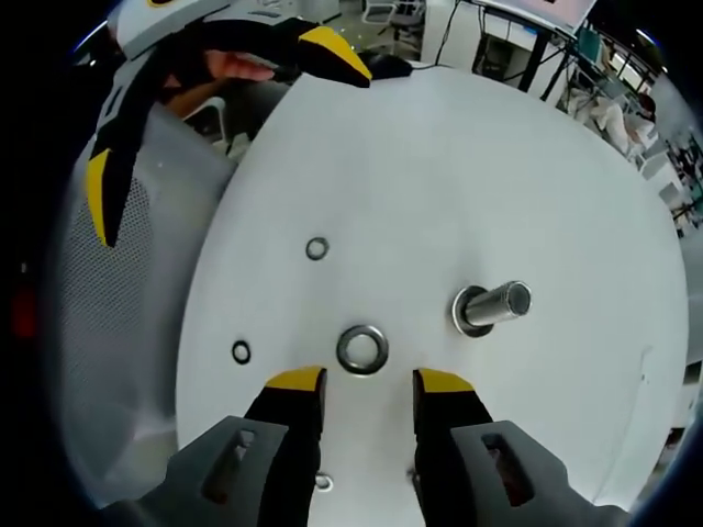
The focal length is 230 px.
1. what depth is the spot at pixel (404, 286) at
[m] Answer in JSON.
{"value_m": 0.16}
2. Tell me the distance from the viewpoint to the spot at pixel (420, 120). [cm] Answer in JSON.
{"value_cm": 21}
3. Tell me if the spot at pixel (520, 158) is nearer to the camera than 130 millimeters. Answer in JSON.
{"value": false}
